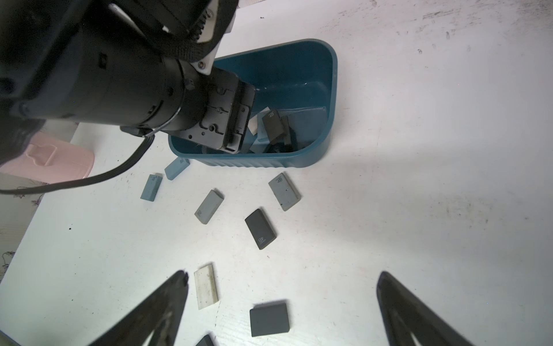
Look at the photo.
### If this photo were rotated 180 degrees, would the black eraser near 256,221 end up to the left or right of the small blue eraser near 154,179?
left

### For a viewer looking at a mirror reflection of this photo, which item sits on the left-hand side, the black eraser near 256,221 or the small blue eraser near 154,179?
the black eraser

